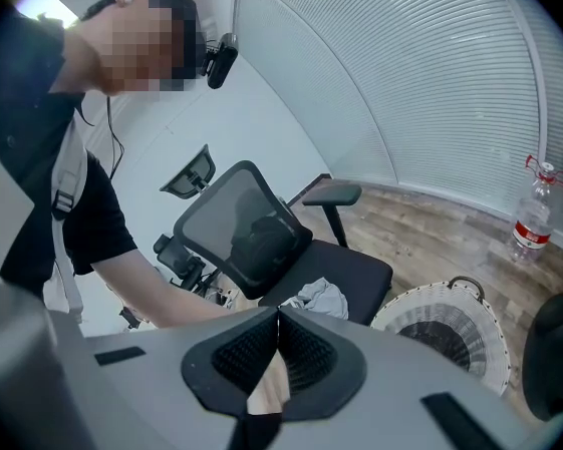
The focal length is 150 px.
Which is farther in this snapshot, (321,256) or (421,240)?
(421,240)

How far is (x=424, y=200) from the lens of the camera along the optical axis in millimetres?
959

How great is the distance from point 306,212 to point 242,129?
1436 millimetres

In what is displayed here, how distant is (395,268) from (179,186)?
1.355 meters

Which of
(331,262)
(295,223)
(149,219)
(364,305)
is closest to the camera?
(364,305)

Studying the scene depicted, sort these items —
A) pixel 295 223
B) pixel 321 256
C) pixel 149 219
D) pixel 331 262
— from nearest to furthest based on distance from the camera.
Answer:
pixel 331 262
pixel 321 256
pixel 295 223
pixel 149 219

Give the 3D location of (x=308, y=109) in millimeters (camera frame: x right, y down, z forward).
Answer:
(307, -1340, 1512)

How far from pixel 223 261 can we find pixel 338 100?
1.560 meters

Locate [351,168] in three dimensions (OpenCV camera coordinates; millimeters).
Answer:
(864, -703, 1723)

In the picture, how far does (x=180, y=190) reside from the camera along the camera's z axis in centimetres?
71.4

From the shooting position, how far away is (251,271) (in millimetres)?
730

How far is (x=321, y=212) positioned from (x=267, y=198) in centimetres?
117.5

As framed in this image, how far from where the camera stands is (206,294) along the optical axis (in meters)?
1.935

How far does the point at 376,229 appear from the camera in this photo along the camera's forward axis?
1118 millimetres

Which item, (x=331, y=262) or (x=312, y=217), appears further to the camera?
(x=312, y=217)

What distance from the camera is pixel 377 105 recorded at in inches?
33.28

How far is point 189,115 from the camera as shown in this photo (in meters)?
1.613

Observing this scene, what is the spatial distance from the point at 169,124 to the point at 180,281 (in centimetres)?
232.0

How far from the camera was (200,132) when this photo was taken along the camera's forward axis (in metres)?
1.731

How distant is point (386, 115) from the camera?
84.8 cm

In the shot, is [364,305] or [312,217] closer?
[364,305]

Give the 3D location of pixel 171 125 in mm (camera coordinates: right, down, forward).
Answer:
(-1487, -1359, 1590)

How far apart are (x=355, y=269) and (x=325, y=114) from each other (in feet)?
5.238
